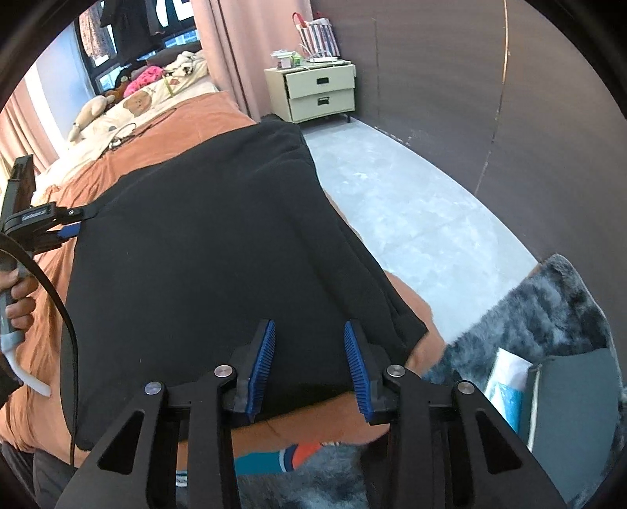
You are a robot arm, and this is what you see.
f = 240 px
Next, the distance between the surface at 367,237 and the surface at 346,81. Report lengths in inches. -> 44.1 inches.
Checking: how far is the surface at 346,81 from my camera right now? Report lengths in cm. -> 127.2 centimeters.
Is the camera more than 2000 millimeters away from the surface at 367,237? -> No.
